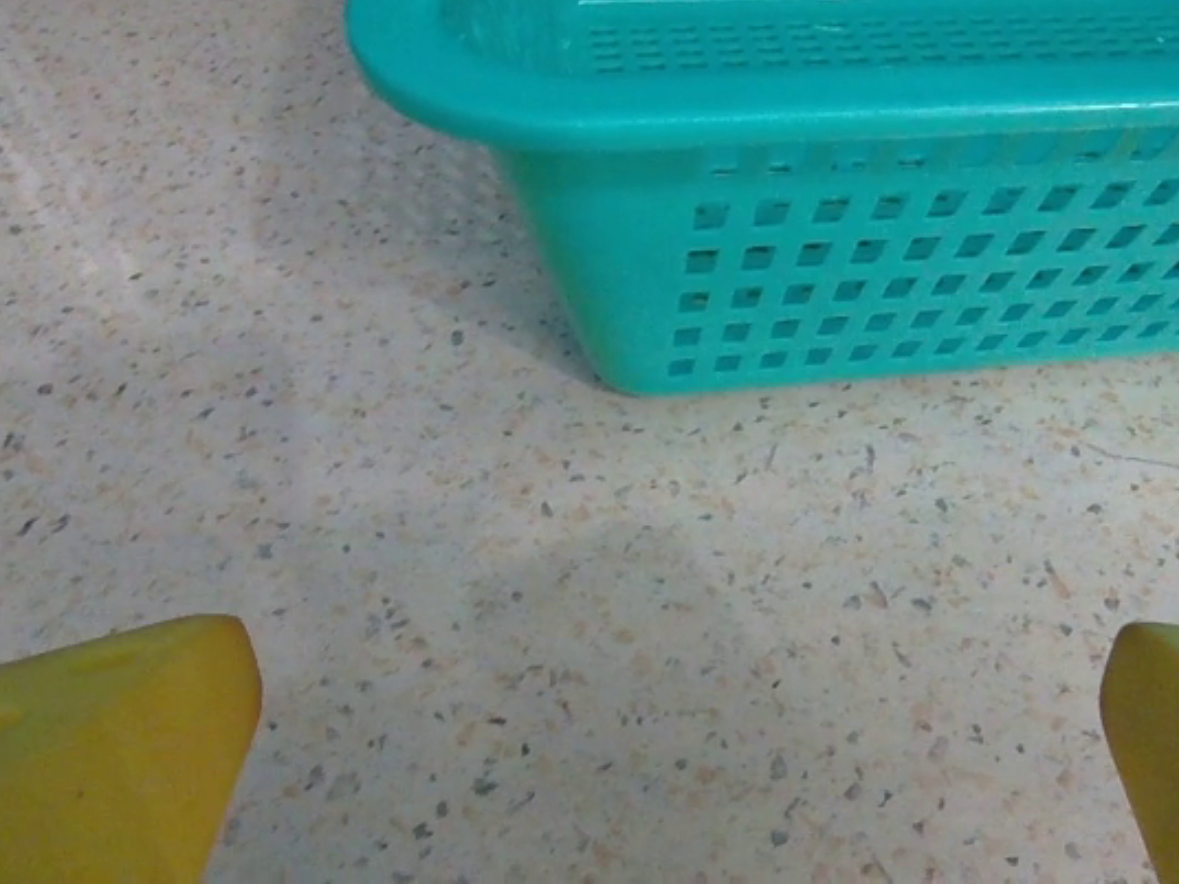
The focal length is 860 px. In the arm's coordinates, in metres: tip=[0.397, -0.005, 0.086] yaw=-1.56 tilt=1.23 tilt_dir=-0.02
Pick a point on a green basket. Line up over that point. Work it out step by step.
Green basket: at (951, 269)
Spot straight below the gripper: (649, 847)
Error right in the image ≈ 0.056 m
Error up in the image ≈ 0.089 m
Image right, in the arm's axes = (cos(yaw), sin(yaw)) = (cos(-1.56), sin(-1.56)) = (0.011, -1.000)
Image up, in the arm's axes = (-sin(yaw), cos(yaw)) = (1.000, 0.011)
Move = error right * image right + error up * image up = 0.056 * (0.011, -1.000) + 0.089 * (1.000, 0.011) = (0.090, -0.055) m
Target = tip + move = (0.397, -0.005) + (0.090, -0.055) = (0.487, -0.060) m
Distance to move = sqrt(0.090^2 + (-0.055)^2) = 0.105 m
Lined up to begin with (within 0.02 m)? 0.105 >= 0.02, so no
